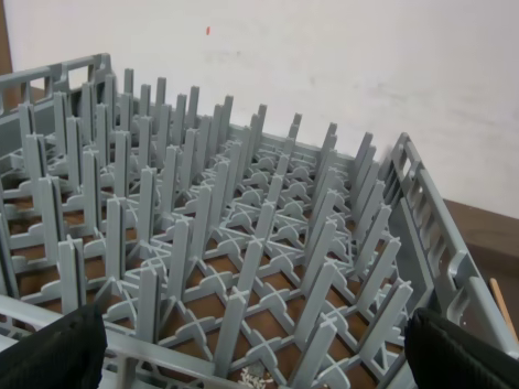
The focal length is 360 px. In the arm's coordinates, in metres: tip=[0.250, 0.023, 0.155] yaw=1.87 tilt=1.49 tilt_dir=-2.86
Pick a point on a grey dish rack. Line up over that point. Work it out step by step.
Grey dish rack: pixel (246, 192)
Spot straight below the gripper: below the image
Offset right in the image ≈ 0.018 m
Offset up in the image ≈ 0.322 m
Image right, in the arm's axes = (cos(yaw), sin(yaw)) = (cos(1.87), sin(1.87)) = (-0.295, 0.956)
Image up, in the arm's axes = (-sin(yaw), cos(yaw)) = (-0.956, -0.295)
Move = offset right × image right + offset up × image up = 0.018 × (-0.295, 0.956) + 0.322 × (-0.956, -0.295) = (-0.313, -0.078) m
New position = tip + move = (0.250, 0.023) + (-0.313, -0.078) = (-0.063, -0.055) m
Distance to move = √((-0.313)² + (-0.078)²) = 0.323 m
Already lined up (within 0.02 m)? 0.323 ≥ 0.02, so no
